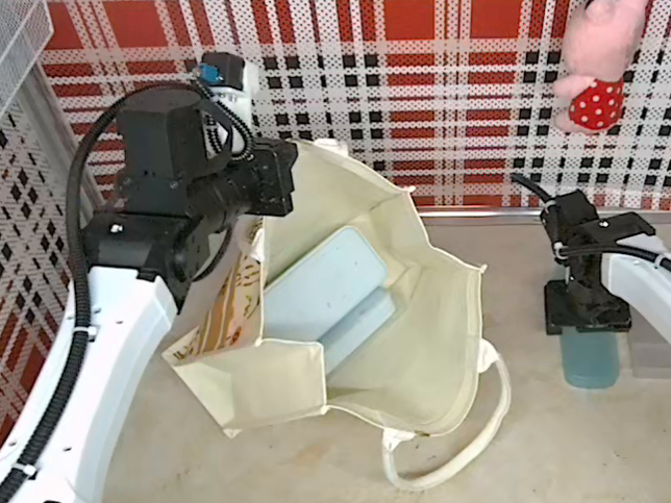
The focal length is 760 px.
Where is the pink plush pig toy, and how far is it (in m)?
(590, 94), 0.997 m
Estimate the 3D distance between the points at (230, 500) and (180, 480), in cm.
7.0
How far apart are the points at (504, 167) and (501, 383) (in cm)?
47.5
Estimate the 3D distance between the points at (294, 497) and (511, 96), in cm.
63.9
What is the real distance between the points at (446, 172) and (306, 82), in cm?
27.4
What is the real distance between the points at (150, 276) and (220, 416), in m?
0.484
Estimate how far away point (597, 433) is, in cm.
100.4
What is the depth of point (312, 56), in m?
1.058
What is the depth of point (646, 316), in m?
0.750
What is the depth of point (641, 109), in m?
1.146
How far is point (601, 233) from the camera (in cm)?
82.1
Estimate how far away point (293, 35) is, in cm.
103.4
